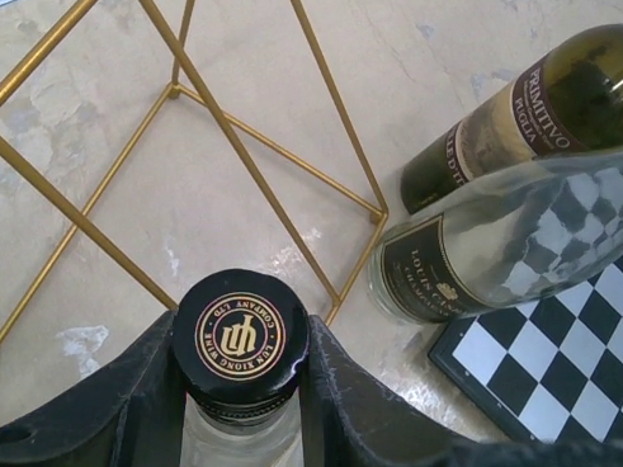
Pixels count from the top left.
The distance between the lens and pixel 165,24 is 22 centimetres.
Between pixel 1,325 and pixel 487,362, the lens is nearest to pixel 1,325.
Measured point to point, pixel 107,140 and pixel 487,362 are 34 centimetres apart.
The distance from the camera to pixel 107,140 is 39 centimetres.
